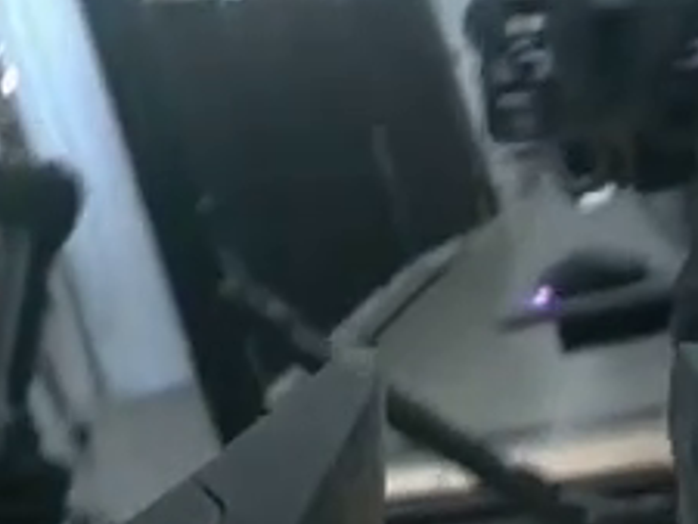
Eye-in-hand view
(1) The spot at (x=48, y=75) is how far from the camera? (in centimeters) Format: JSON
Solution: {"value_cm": 408.6}
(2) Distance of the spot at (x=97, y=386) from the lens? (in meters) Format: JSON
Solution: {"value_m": 4.356}
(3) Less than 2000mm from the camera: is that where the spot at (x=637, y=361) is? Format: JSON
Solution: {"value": true}
